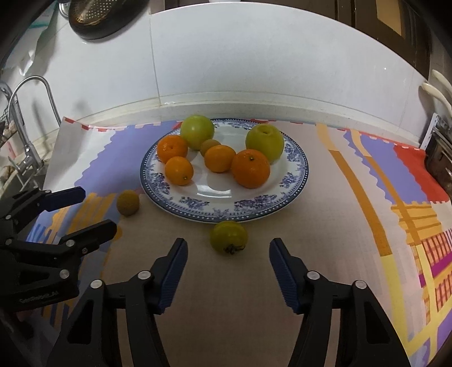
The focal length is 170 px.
### Verify: width of the yellow-green fruit at pixel (228, 235) > 2 inches?
no

### If I'm looking through this camera, how far away is the yellow-green fruit at pixel (228, 235)?
5.0 inches

### Any idea how far the yellow-green fruit at pixel (228, 235) is from the blue-and-white plate at pixel (214, 198)?
2.3 inches

### Estimate the camera's range to the blue-and-white plate at pixel (214, 198).
7.0 inches

